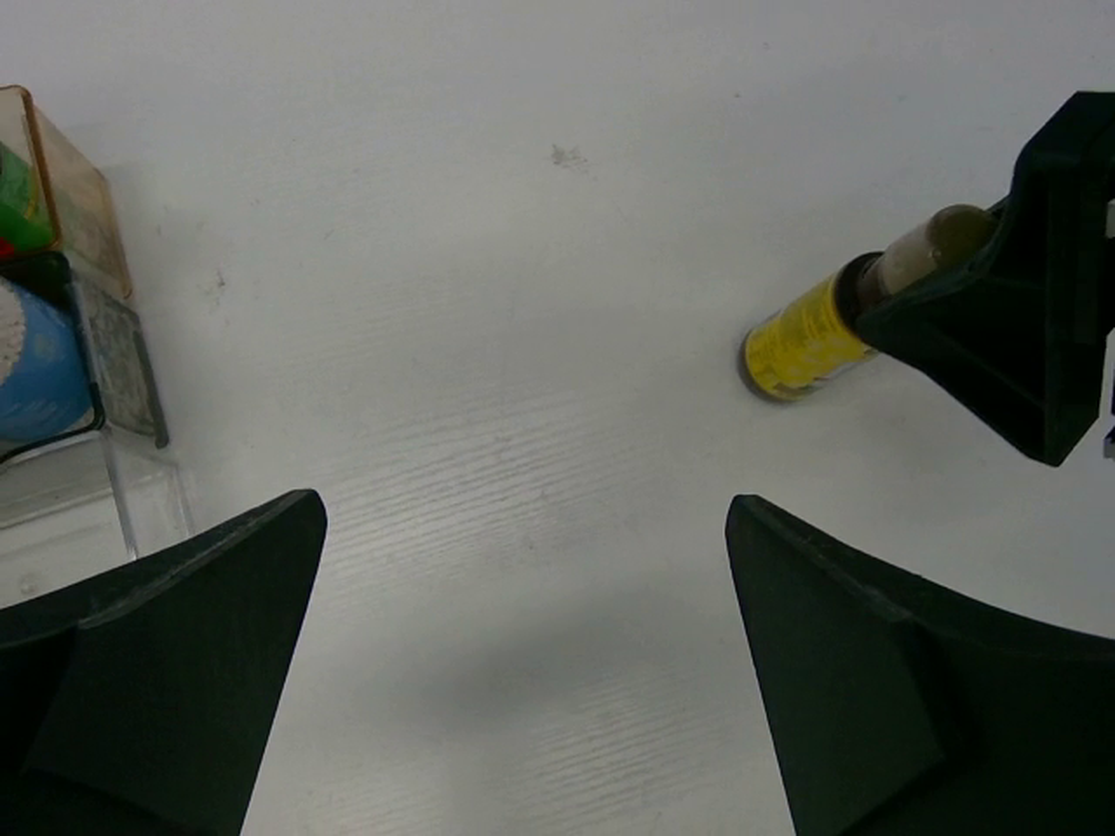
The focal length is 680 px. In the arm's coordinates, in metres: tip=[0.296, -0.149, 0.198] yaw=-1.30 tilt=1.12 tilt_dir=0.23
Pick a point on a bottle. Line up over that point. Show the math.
Bottle: pixel (807, 343)
Where the gripper would land: (508, 554)
Error right in the picture ≈ 0.125 m
Error up in the picture ≈ 0.086 m
Picture right, in the arm's axes = (cos(yaw), sin(yaw)) = (cos(-1.30), sin(-1.30)) = (0.267, -0.964)
Picture up, in the arm's axes = (-sin(yaw), cos(yaw)) = (0.964, 0.267)
Move = error right · picture right + error up · picture up = 0.125 · (0.267, -0.964) + 0.086 · (0.964, 0.267) = (0.116, -0.098) m
Goal = tip + move = (0.296, -0.149) + (0.116, -0.098) = (0.412, -0.247) m
Length of the move = √(0.116² + (-0.098)²) = 0.152 m
Already lined up (within 0.02 m)? 0.152 ≥ 0.02, so no
